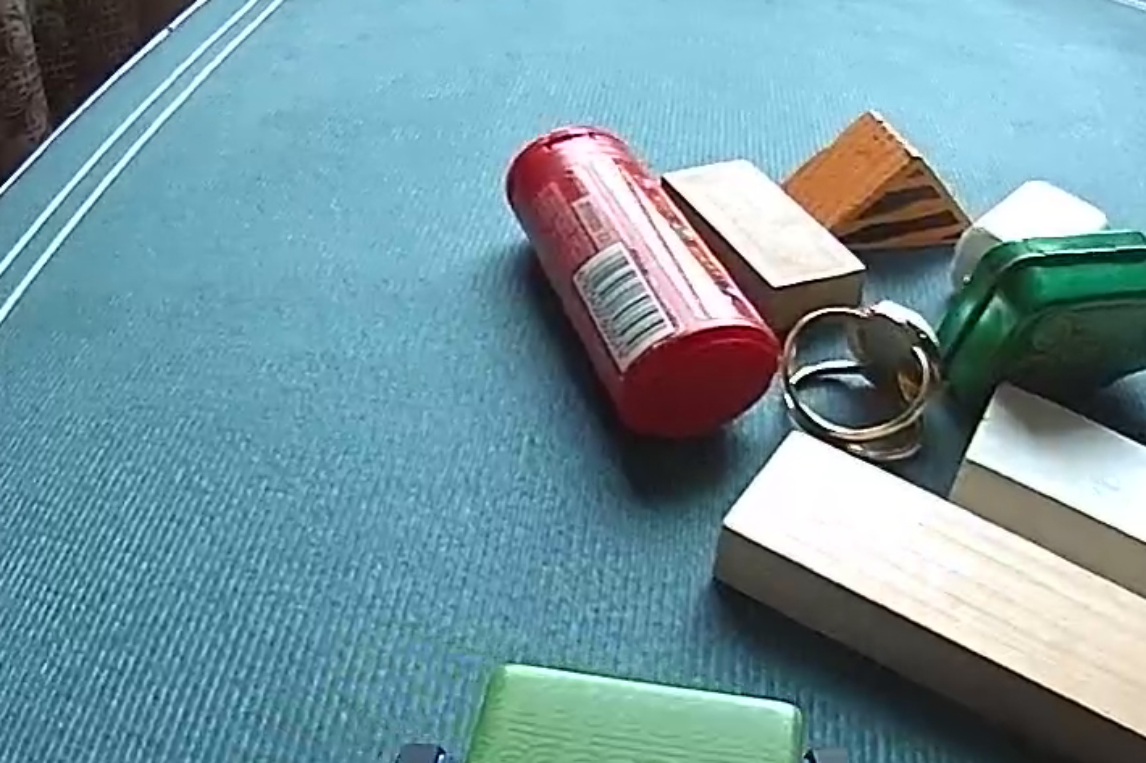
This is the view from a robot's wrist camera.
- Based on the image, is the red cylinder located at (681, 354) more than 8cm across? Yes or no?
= no
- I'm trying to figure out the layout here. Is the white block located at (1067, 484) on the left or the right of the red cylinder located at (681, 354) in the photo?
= right
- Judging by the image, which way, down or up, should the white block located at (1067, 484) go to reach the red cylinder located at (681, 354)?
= up
